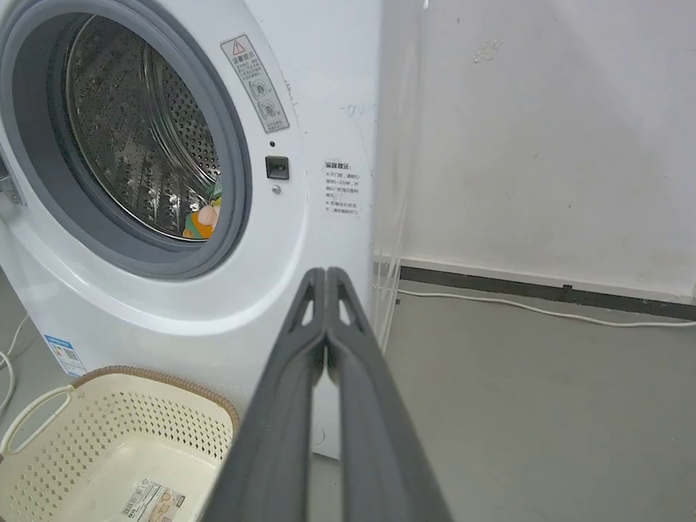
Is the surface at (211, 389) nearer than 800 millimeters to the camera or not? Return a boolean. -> True
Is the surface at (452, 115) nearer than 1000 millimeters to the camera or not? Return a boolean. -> True
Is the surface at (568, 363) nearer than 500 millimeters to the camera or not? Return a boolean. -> False
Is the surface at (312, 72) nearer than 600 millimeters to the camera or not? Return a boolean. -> True
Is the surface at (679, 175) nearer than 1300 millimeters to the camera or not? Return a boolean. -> True
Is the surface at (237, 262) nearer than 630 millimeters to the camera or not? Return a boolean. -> True
